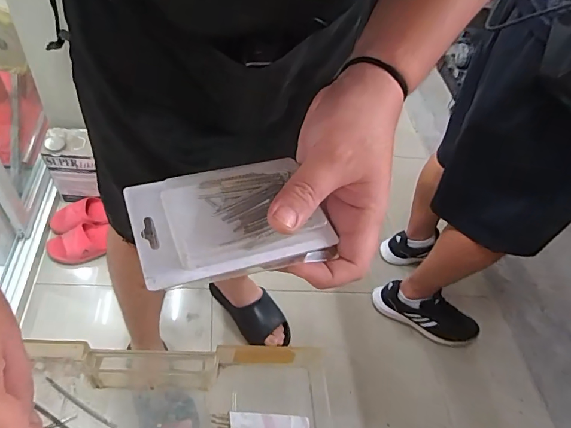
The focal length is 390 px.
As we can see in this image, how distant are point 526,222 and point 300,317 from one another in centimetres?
55.3

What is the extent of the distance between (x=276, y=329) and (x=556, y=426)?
72.8cm

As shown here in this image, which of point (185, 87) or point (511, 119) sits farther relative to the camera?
point (511, 119)

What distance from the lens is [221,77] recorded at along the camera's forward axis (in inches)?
17.32

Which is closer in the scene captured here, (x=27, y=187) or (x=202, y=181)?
(x=202, y=181)

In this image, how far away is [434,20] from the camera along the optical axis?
0.979ft

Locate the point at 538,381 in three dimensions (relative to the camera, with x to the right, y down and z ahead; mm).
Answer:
(654, 441, 1127)

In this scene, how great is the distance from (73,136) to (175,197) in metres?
0.96

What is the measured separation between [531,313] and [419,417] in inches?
18.90

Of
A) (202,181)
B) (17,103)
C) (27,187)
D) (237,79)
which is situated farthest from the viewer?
(17,103)

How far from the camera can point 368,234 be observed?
0.928 ft

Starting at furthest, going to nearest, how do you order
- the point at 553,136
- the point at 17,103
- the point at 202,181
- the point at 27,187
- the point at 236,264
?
the point at 17,103 > the point at 27,187 > the point at 553,136 > the point at 202,181 > the point at 236,264

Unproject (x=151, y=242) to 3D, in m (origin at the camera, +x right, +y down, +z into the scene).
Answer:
(-0.090, 0.019, 0.250)

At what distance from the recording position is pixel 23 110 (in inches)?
58.33

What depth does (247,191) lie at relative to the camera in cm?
29.5

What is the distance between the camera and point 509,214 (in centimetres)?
83.1

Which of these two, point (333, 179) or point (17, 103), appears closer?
point (333, 179)

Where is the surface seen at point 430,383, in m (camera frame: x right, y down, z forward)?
(0.382, 0.462, 1.124)

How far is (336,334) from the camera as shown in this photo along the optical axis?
3.583 ft

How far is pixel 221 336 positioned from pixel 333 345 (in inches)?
11.77

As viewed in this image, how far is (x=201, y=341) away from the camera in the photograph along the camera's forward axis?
102.8 cm

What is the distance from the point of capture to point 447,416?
1059 mm

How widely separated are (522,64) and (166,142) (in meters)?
0.60
